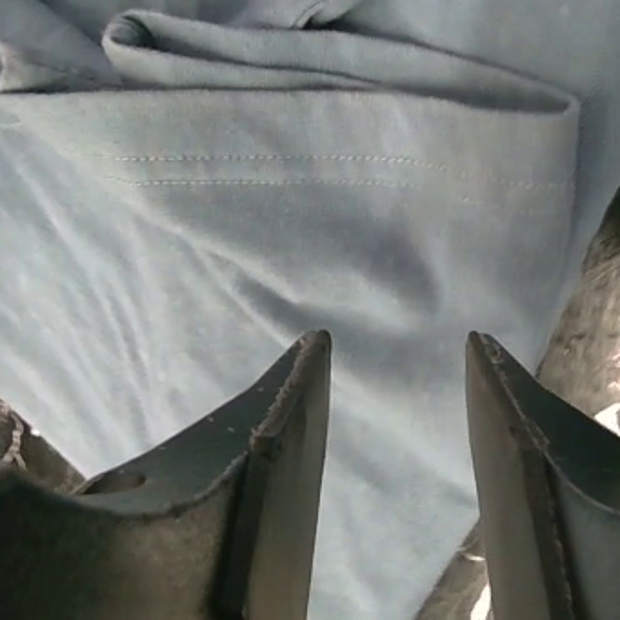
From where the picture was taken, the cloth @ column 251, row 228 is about 7 inches away.
